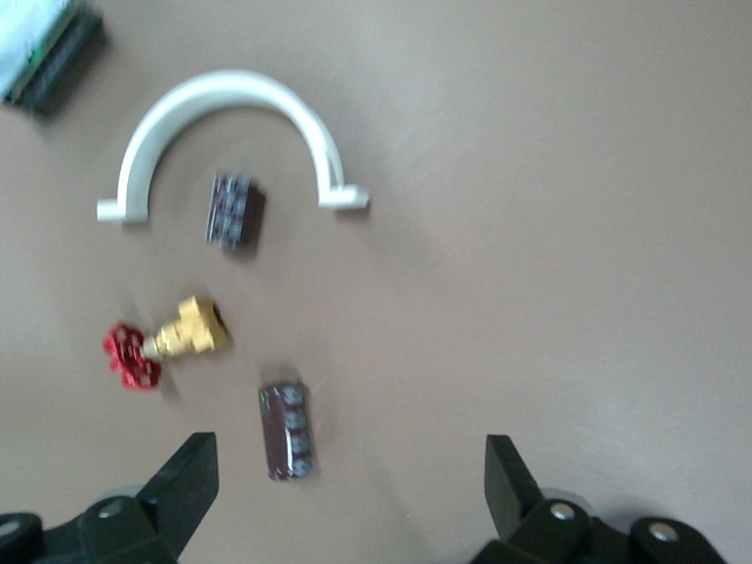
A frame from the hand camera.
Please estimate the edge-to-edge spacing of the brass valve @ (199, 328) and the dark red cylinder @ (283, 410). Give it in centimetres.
4
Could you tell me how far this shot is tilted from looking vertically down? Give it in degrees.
12
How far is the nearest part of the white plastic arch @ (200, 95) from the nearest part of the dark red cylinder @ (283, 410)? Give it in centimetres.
12
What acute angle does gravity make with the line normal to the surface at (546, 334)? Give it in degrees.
0
